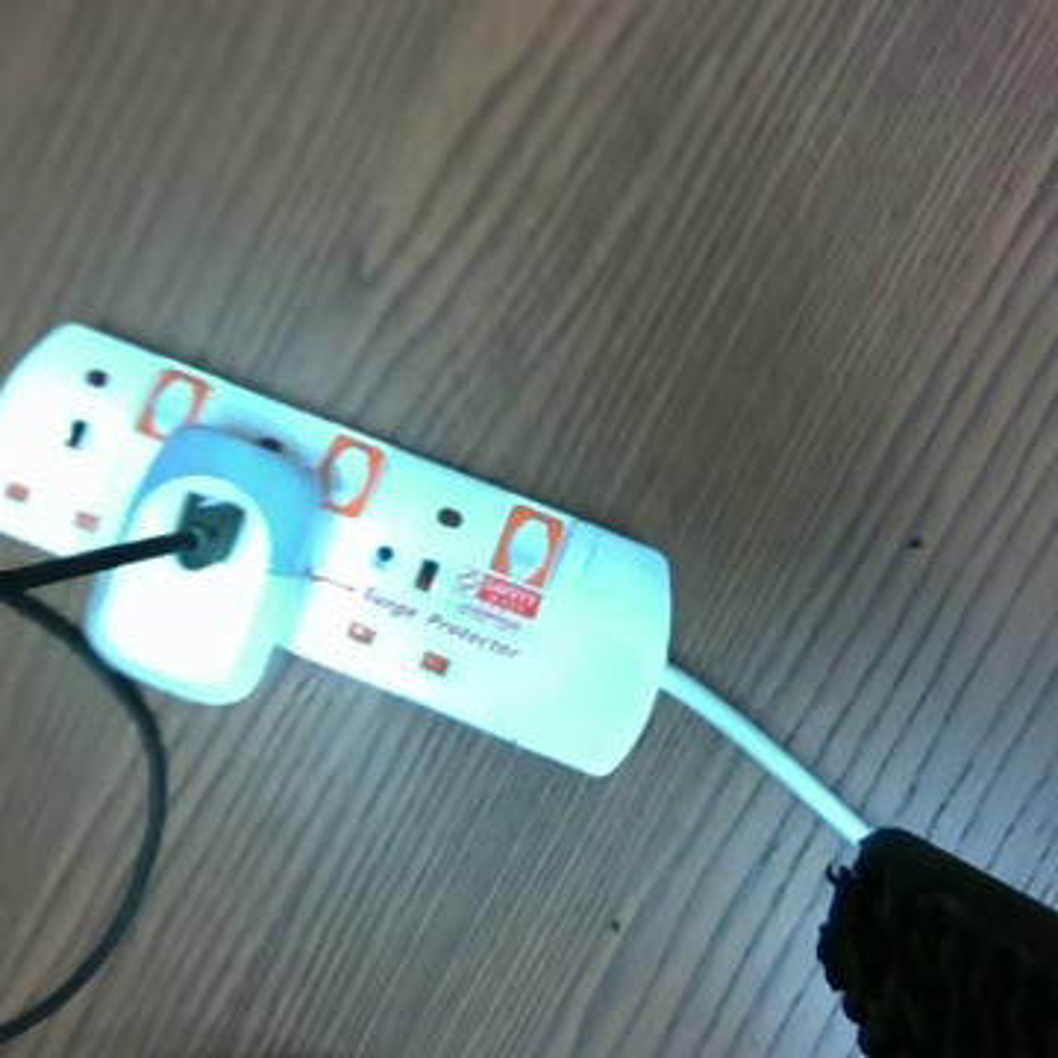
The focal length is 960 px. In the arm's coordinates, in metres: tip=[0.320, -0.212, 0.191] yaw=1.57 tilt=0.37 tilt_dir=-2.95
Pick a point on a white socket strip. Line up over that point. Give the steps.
White socket strip: pixel (480, 603)
Where the gripper would land: (440, 612)
Gap right in the picture ≈ 0.011 m
Gap up in the picture ≈ 0.003 m
Picture right, in the arm's axes = (cos(yaw), sin(yaw)) = (cos(1.57), sin(1.57)) = (0.001, 1.000)
Picture up, in the arm's axes = (-sin(yaw), cos(yaw)) = (-1.000, 0.001)
Move = gap right × picture right + gap up × picture up = 0.011 × (0.001, 1.000) + 0.003 × (-1.000, 0.001) = (-0.003, 0.011) m
Target = tip + move = (0.320, -0.212) + (-0.003, 0.011) = (0.317, -0.201) m
Distance to move = √((-0.003)² + 0.011²) = 0.011 m
Lined up before the move (within 0.02 m)? 0.011 < 0.02, so yes
